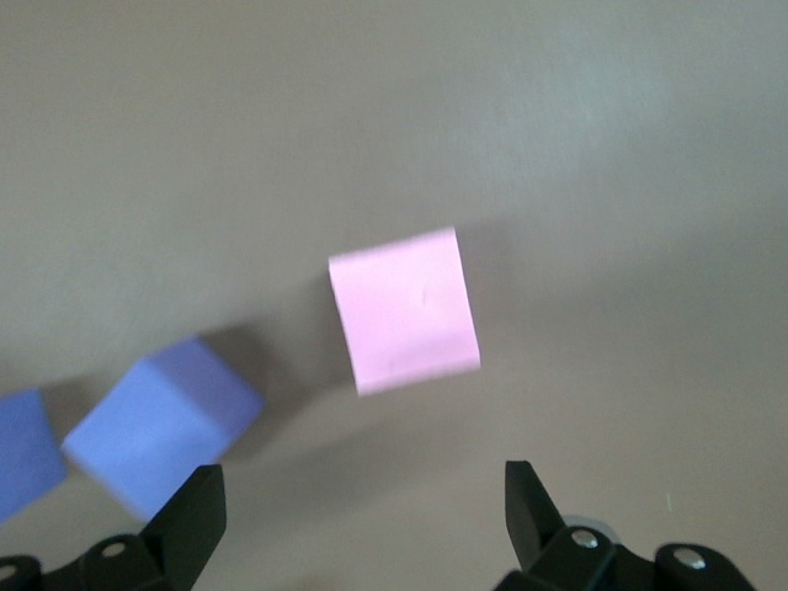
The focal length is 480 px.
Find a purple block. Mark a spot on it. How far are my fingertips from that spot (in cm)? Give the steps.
Where the fingertips would meet: pixel (365, 470), depth ≈ 16.4 cm
Purple block: pixel (31, 461), depth ≈ 27.2 cm
Forward = object depth - fingertip depth = 27.2 - 16.4 = 10.8 cm
Right of the fingertips ≈ -20.0 cm
Down from the fingertips ≈ 3.5 cm
Total distance = sqrt(forward^2 + right^2 + down^2) = sqrt(10.8^2 + (-20.0)^2 + 3.5^2) = 23.0 cm
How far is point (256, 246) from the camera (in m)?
0.274
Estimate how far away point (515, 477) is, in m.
0.136
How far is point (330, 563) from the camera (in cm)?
29.5
